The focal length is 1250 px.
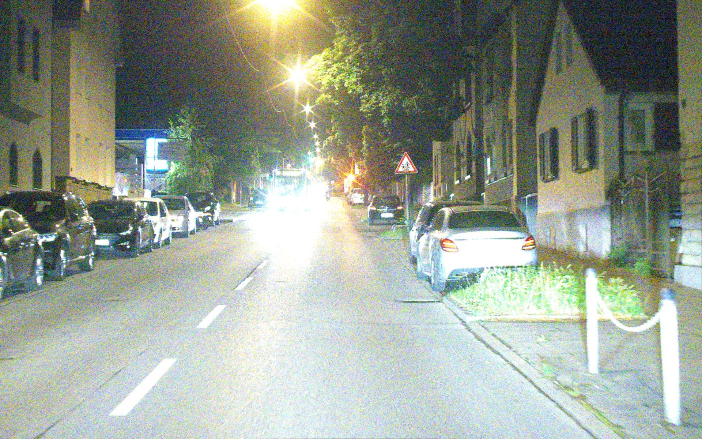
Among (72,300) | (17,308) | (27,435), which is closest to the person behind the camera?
(27,435)

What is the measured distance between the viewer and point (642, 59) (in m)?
27.4

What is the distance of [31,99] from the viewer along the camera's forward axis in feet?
112

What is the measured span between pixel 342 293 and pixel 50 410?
1149 centimetres

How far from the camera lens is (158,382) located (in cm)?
1060

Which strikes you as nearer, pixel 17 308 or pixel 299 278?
pixel 17 308

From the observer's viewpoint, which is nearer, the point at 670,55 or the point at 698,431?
the point at 698,431

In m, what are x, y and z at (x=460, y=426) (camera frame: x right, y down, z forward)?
(0.78, 1.46, 8.73)

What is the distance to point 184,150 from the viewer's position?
65819mm

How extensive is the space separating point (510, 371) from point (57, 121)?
98.2 ft

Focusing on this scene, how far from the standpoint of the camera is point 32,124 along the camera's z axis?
36.0 m

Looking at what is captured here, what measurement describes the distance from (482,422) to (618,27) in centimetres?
2169

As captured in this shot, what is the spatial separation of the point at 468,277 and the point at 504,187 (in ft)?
80.5

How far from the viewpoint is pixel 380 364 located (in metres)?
11.9

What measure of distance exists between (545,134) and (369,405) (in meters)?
30.0

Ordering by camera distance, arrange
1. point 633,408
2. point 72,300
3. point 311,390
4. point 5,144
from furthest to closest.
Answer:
1. point 5,144
2. point 72,300
3. point 311,390
4. point 633,408

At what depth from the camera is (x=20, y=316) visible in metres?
16.9

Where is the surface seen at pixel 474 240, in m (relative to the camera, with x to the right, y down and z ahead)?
(2.08, 0.41, 20.72)

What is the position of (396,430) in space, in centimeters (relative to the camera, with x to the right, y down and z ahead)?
(33, 146, 856)

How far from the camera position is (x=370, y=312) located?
1748 centimetres

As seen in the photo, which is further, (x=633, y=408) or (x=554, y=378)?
(x=554, y=378)

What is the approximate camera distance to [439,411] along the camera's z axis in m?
9.19

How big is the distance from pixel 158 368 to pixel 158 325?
4129mm
